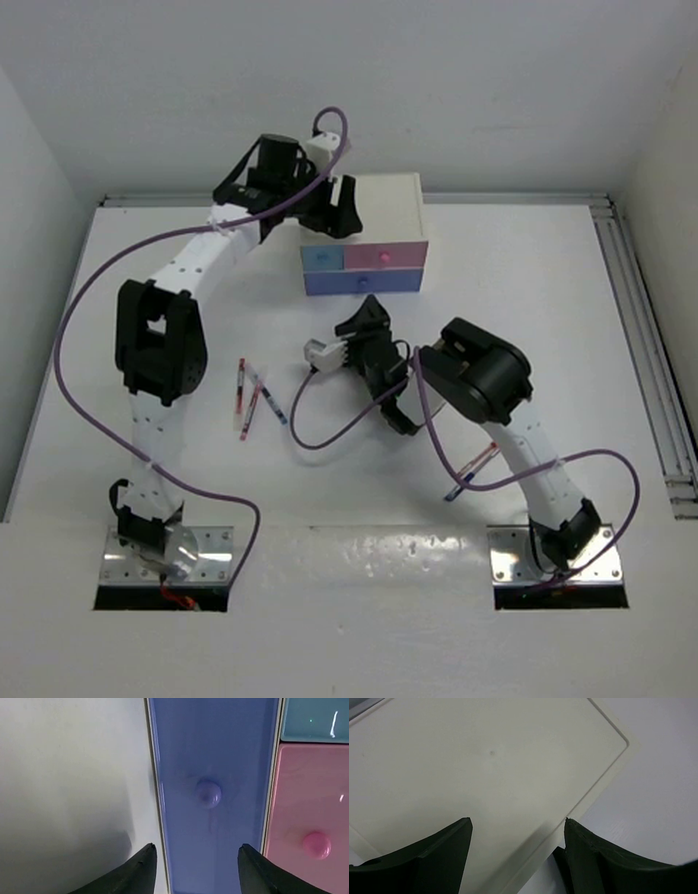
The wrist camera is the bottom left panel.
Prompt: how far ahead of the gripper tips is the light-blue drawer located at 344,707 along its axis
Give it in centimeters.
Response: 5.8 cm

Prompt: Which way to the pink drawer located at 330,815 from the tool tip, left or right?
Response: right

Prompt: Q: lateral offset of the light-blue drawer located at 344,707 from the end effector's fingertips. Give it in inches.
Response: right by 3.3 in

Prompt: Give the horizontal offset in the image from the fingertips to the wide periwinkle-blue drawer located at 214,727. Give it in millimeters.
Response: right by 11 mm

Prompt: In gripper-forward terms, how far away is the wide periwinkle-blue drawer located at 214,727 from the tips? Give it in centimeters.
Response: 6.6 cm

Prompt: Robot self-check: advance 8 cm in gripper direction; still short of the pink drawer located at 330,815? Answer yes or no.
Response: no

